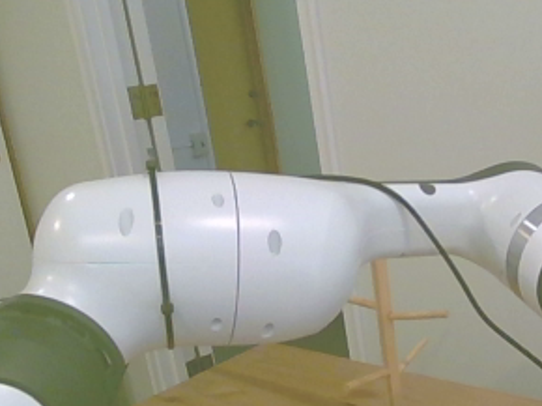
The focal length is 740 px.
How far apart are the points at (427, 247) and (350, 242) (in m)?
0.155
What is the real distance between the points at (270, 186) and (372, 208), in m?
0.121
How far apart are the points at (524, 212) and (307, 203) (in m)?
0.192
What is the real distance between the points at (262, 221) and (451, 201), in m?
0.215
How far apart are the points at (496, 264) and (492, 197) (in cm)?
5.6
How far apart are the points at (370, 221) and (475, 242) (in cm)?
10.6
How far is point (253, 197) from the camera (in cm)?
42.3
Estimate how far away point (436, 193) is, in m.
0.585
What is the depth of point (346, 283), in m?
0.450
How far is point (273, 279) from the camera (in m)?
0.417
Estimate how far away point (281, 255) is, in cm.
41.7
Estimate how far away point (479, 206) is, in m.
0.597
